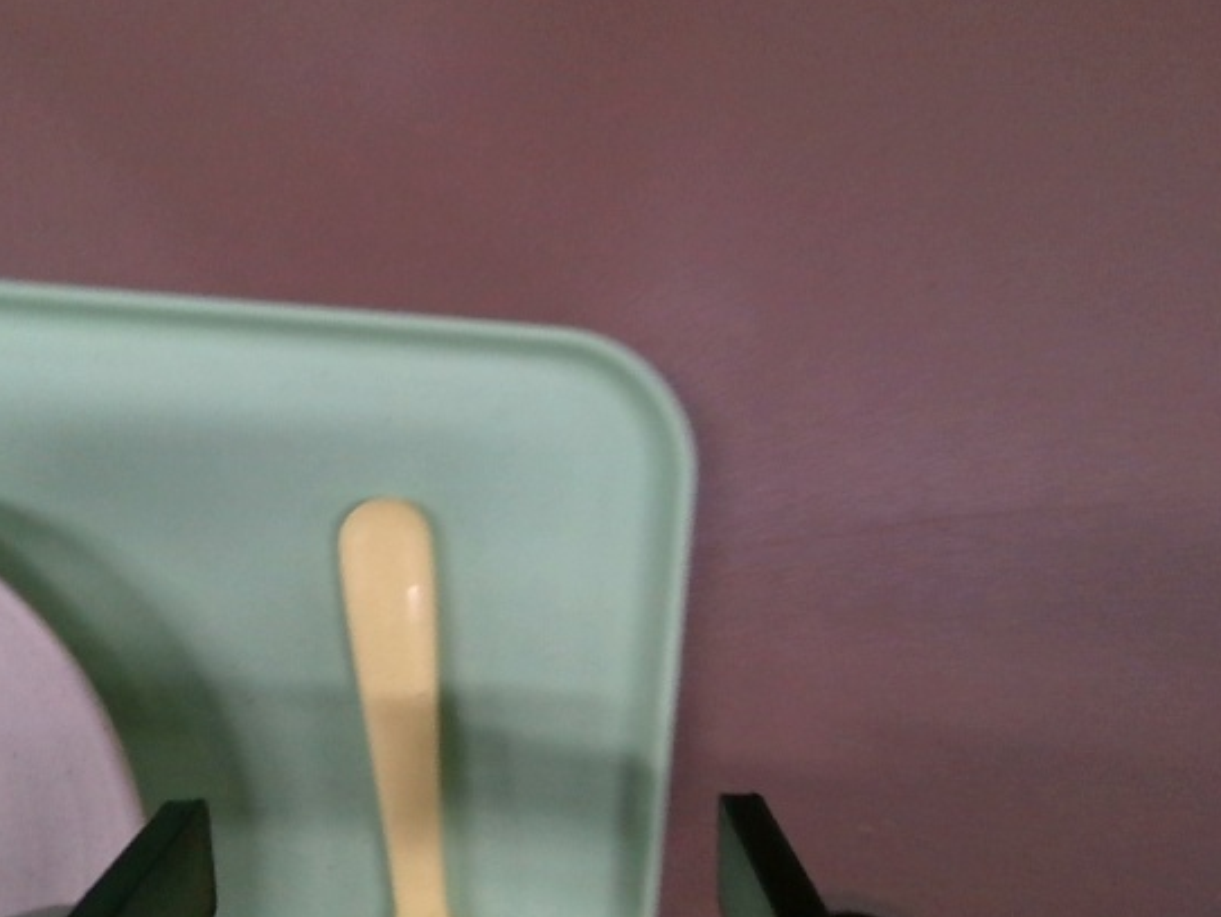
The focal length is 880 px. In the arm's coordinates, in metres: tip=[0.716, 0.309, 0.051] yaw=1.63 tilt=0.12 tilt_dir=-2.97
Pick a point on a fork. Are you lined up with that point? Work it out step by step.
Fork: at (406, 764)
Spot straight below the gripper: (480, 737)
Gap right in the image ≈ -0.017 m
Gap up in the image ≈ -0.006 m
Image right, in the arm's axes = (cos(yaw), sin(yaw)) = (cos(1.63), sin(1.63)) = (-0.059, 0.998)
Image up, in the arm's axes = (-sin(yaw), cos(yaw)) = (-0.998, -0.059)
Move = gap right × image right + gap up × image up = -0.017 × (-0.059, 0.998) + (-0.006) × (-0.998, -0.059) = (0.007, -0.017) m
Target = tip + move = (0.716, 0.309) + (0.007, -0.017) = (0.723, 0.292) m
Length of the move = √(0.007² + (-0.017)²) = 0.018 m
Lined up (within 0.02 m)? 0.018 < 0.02, so yes
